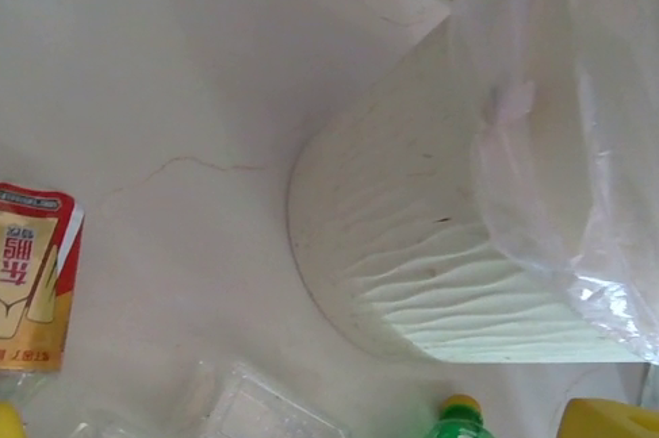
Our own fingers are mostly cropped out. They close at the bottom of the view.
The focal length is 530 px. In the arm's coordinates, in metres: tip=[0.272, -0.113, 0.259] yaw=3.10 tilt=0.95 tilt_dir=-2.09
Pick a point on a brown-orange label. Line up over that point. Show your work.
Brown-orange label: pixel (3, 279)
Spot straight below the gripper: (48, 430)
Offset right in the image: about -0.038 m
Offset up in the image: about 0.066 m
Image right, in the arm's axes = (cos(yaw), sin(yaw)) = (cos(3.10), sin(3.10)) = (-0.999, 0.042)
Image up, in the arm's axes = (-sin(yaw), cos(yaw)) = (-0.042, -0.999)
Move = offset right * image right + offset up * image up = -0.038 * (-0.999, 0.042) + 0.066 * (-0.042, -0.999) = (0.035, -0.068) m
Target = tip + move = (0.272, -0.113) + (0.035, -0.068) = (0.307, -0.181) m
Length of the move = sqrt(0.035^2 + (-0.068)^2) = 0.076 m
Lined up before the move (within 0.02 m)? 0.076 >= 0.02, so no
